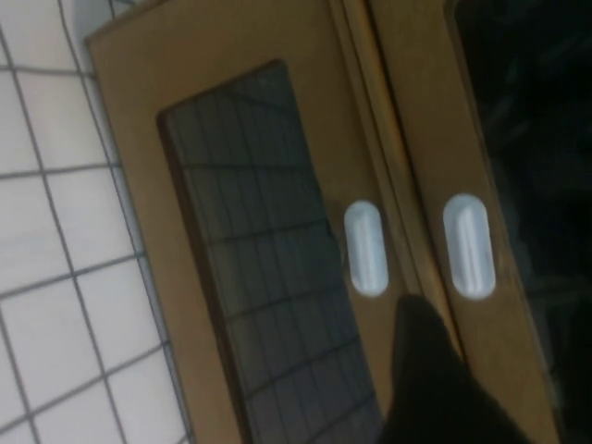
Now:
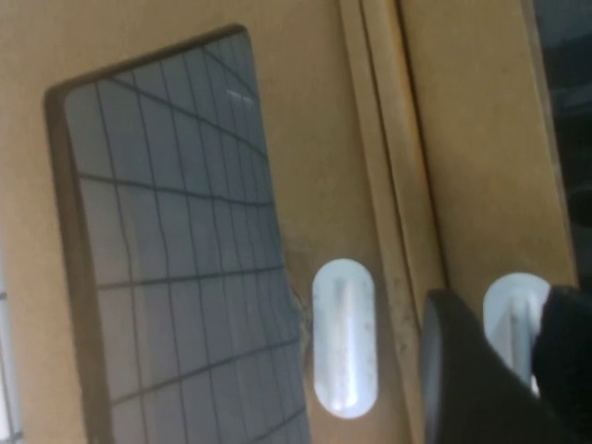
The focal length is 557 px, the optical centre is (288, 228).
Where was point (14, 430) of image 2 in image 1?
[162, 339]
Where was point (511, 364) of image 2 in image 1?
[458, 249]
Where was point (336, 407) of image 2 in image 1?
[365, 290]
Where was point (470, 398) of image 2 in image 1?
on the gripper
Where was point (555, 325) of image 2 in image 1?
on the gripper
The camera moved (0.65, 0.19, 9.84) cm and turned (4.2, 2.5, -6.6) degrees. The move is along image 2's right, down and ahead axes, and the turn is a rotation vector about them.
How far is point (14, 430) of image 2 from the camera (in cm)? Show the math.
Match in image 1: (162, 339)
Lens distortion: small
Without the rotation = (162, 339) rotated by (-4.2, -2.5, 6.6) degrees = (119, 366)
Parallax in x = 119 − 14 = 105 px
Pixels from centre = 119 − 288 = -169 px
Depth = (focal length × move right − pixels from centre × move ahead) ÷ parallax = (557 × 0.65 − (-169) × 9.84) ÷ 105 = (362.05 − (-1662.96)) ÷ 105 = 2025.01 ÷ 105 = 19.3 cm
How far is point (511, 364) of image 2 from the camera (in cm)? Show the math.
Match in image 1: (458, 249)
Lens distortion: small
Without the rotation = (458, 249) rotated by (-4.2, -2.5, 6.6) degrees = (427, 307)
Parallax in x = 427 − 511 = -84 px
Pixels from centre = 427 − 288 = 139 px
Depth = (focal length × move right − pixels from centre × move ahead) ÷ parallax = (557 × 0.65 − 139 × 9.84) ÷ (-84) = (362.05 − 1367.76) ÷ (-84) = -1005.71 ÷ (-84) = 12.0 cm
